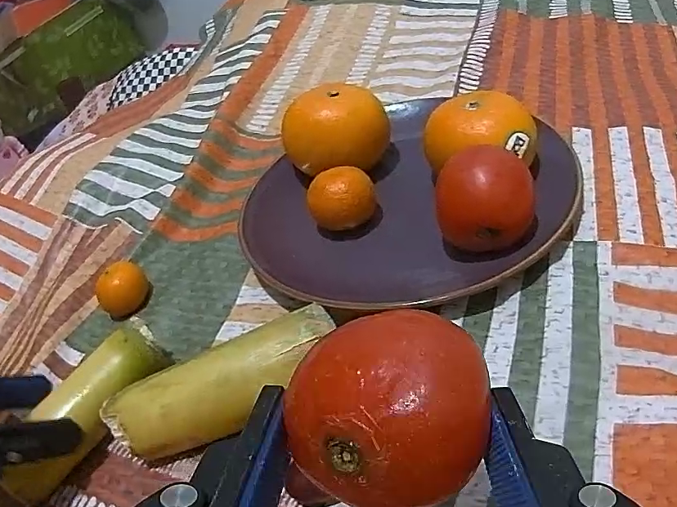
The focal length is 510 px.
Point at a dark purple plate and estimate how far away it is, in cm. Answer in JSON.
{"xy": [390, 263], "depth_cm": 25.5}
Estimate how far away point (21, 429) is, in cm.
17.1
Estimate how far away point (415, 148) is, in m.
0.318
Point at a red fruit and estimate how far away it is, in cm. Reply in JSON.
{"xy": [386, 406], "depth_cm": 9.5}
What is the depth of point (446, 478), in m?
0.096
